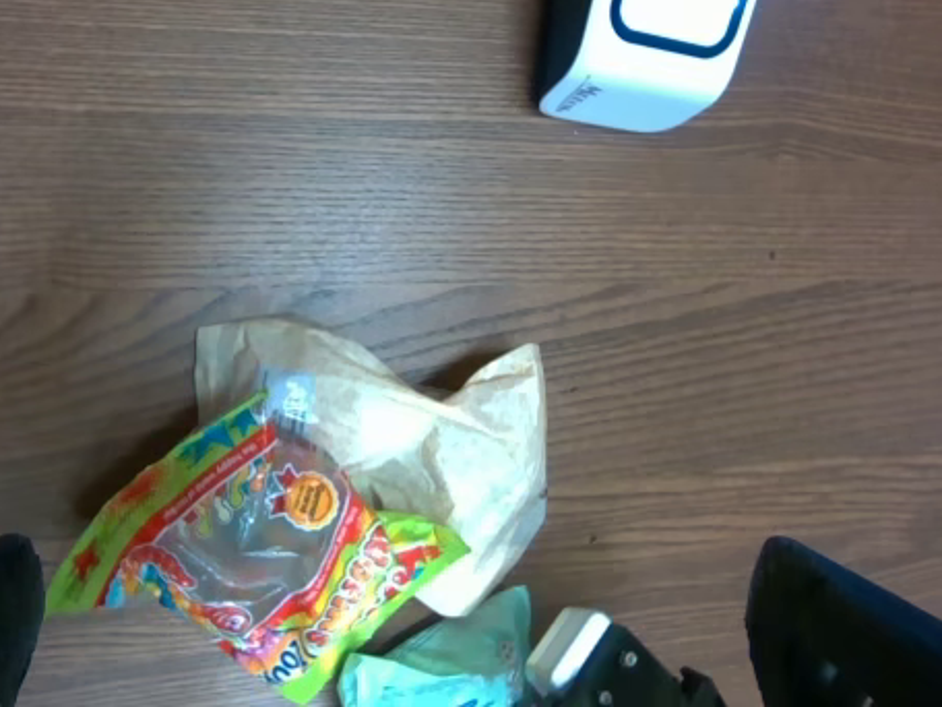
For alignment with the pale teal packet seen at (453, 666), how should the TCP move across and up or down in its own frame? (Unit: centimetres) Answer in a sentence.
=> The gripper should go 3.7 centimetres to the right and 25.4 centimetres down.
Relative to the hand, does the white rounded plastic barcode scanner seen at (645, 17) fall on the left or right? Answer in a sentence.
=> Relative to my fingers, the white rounded plastic barcode scanner seen at (645, 17) is on my right.
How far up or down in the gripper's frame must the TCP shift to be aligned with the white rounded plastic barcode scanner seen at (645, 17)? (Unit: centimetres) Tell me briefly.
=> Shift 6.9 centimetres up.
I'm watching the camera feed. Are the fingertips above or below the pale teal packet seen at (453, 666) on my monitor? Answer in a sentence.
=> In the shot, the fingertips are above the pale teal packet seen at (453, 666).
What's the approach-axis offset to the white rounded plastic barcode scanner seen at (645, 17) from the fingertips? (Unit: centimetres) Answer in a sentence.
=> In the pointing direction, the distance still to close between the jaws and the white rounded plastic barcode scanner seen at (645, 17) is 29.3 centimetres.
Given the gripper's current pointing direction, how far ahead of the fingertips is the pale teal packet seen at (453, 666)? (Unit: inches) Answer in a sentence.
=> The fingertips would draw even with the pale teal packet seen at (453, 666) after a forward move of 7.1 inches.
